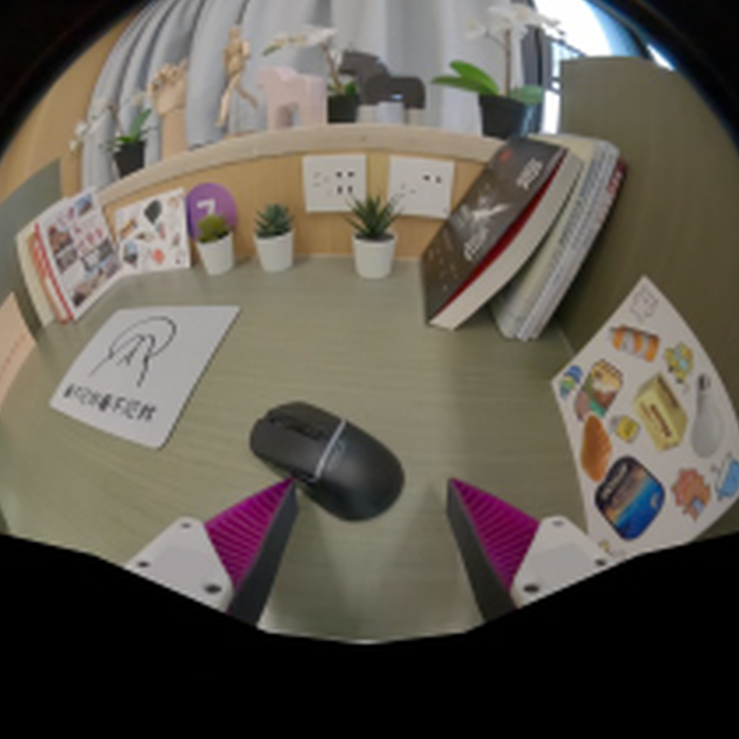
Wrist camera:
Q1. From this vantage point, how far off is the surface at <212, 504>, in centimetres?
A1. 18.2 cm.

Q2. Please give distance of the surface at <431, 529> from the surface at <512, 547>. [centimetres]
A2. 10.2 cm.

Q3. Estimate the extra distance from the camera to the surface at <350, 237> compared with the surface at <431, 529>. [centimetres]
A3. 24.8 cm.

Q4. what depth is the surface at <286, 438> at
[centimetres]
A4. 19.2 cm.

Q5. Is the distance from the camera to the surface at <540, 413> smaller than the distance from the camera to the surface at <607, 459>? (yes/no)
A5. No.

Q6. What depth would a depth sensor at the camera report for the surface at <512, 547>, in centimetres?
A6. 8.5 cm.

